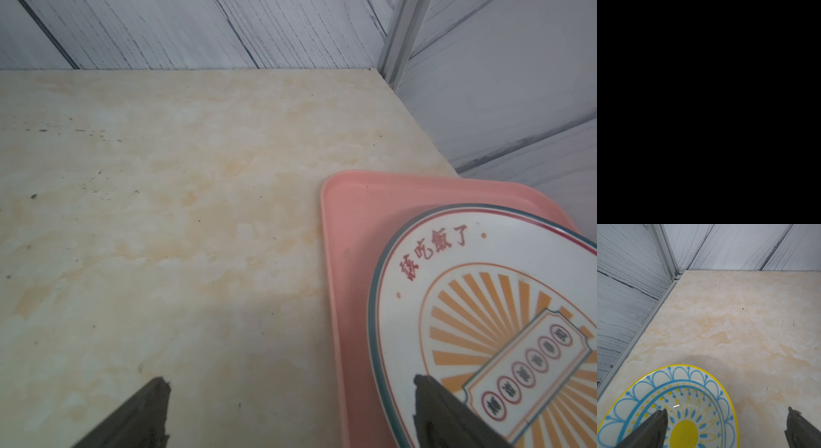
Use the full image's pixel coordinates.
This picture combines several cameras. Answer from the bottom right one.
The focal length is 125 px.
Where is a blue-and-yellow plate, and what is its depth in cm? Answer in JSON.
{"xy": [657, 379], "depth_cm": 13.4}
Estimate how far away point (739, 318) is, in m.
0.242
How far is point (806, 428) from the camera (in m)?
0.065
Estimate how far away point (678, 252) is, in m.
0.343
